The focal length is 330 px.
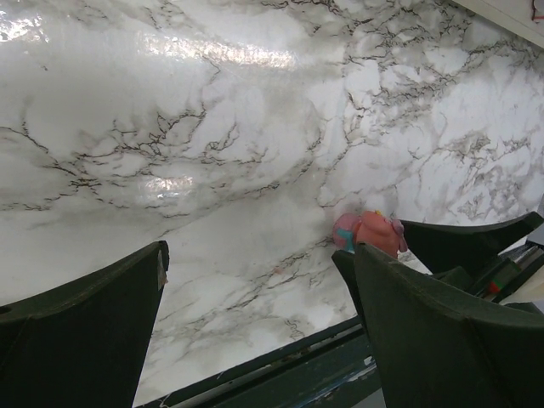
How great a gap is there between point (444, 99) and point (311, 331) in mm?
287

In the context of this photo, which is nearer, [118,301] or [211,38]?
[118,301]

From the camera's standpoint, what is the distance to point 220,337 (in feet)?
0.93

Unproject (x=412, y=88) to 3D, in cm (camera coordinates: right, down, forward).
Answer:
(13.4, -11.6, 32.0)

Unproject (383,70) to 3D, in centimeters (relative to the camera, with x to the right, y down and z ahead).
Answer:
(9.6, -12.1, 29.0)

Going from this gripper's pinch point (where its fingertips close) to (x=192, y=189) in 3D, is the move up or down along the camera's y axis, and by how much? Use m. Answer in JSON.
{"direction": "up", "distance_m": 0.031}

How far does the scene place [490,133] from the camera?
443mm

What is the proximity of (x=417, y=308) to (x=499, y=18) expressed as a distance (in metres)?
0.28

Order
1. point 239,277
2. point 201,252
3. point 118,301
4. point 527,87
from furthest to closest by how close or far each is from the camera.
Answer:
point 527,87
point 239,277
point 201,252
point 118,301

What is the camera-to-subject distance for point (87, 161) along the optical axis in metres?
0.18

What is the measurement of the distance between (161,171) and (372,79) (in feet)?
0.64

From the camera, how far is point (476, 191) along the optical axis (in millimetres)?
474

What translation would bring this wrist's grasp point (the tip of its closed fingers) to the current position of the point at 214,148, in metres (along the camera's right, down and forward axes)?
(-0.034, -0.059, 0.075)

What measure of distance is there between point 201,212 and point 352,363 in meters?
0.32

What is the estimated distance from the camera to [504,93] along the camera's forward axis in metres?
0.43

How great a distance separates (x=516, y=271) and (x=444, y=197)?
9.40 inches

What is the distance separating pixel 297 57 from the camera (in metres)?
0.24

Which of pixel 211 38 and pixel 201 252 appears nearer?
pixel 211 38

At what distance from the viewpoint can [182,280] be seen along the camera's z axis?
0.24 meters

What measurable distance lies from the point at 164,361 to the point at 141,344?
0.16 m

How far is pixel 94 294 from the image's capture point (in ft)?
0.29

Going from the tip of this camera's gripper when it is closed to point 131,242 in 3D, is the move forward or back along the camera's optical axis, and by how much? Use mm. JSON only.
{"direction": "forward", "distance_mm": 63}

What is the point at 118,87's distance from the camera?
0.18 metres

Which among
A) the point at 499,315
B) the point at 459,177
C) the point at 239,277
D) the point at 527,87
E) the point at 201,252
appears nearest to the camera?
the point at 499,315

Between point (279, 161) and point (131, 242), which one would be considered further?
point (279, 161)

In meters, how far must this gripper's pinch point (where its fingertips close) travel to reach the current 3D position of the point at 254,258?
0.13

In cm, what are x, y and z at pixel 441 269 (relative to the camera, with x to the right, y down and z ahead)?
(15.3, 5.6, 30.2)
